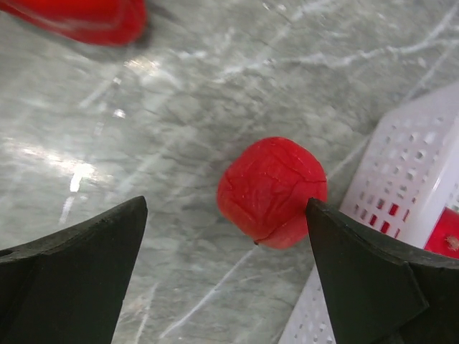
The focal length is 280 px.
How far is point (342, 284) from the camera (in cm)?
10.0
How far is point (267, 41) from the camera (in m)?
0.19
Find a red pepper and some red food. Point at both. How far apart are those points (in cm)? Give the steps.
Red pepper: pixel (91, 21), depth ≈ 13.5 cm
Red food: pixel (267, 188), depth ≈ 14.8 cm
Offset across the image ≈ 11.9 cm
Depth offset = 14.8 − 13.5 = 1.3 cm
Straight-line distance = √(offset across the image² + depth offset²) = √(11.9² + 1.3²) = 12.0 cm
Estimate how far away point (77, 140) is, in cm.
18.0
